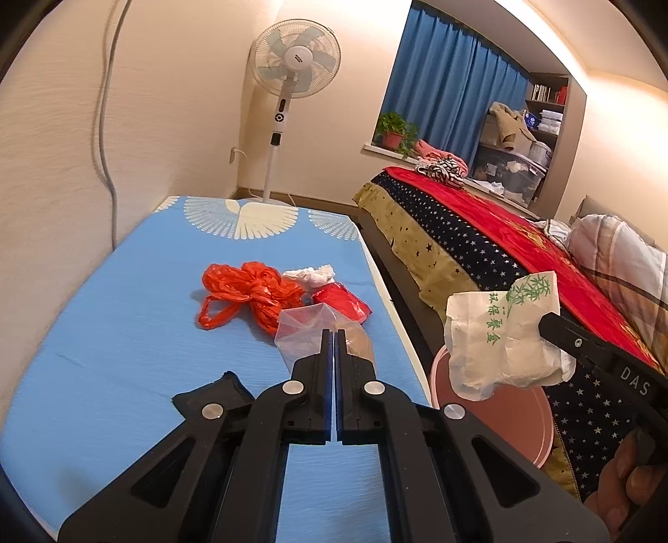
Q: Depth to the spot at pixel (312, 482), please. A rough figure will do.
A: about 15 cm
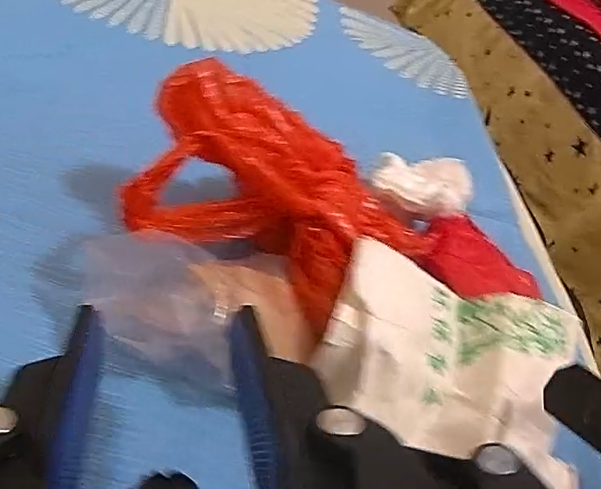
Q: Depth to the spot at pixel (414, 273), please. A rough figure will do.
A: about 19 cm
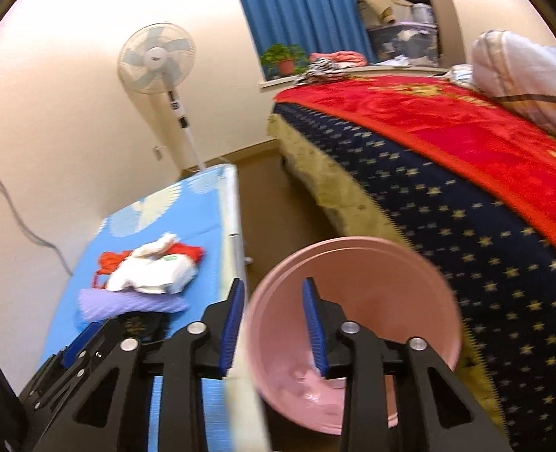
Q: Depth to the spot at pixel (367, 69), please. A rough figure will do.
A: about 135 cm
